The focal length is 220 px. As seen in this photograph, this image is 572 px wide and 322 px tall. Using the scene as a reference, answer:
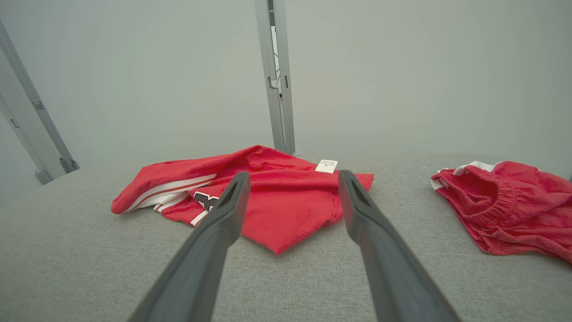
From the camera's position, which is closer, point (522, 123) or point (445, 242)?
point (445, 242)

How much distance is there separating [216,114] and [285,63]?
293 millimetres

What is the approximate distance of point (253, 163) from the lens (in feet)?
1.20

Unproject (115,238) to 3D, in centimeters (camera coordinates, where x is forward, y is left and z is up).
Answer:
(29.1, 23.0, -10.6)

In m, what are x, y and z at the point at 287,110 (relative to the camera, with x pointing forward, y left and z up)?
(0.732, -0.009, 0.165)

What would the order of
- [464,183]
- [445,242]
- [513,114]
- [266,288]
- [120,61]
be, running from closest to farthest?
[266,288], [445,242], [464,183], [513,114], [120,61]

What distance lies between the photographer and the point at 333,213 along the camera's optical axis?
262 millimetres

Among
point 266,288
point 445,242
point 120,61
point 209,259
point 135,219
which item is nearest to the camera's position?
point 209,259

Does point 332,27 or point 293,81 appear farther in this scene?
point 293,81

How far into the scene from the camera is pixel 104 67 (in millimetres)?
756

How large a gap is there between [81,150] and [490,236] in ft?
4.40

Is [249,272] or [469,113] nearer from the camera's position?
[249,272]

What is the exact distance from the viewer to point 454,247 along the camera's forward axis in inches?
9.29

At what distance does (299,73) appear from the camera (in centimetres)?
67.4

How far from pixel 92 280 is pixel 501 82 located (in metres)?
0.97

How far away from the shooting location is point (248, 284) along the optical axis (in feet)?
0.72

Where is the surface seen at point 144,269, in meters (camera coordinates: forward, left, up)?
(0.245, 0.160, -0.123)

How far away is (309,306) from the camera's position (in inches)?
7.76

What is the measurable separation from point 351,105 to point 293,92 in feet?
0.61

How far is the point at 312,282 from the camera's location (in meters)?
0.21

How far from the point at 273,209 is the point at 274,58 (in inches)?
21.61

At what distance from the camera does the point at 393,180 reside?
35.8 cm

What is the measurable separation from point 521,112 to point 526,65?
5.47 inches
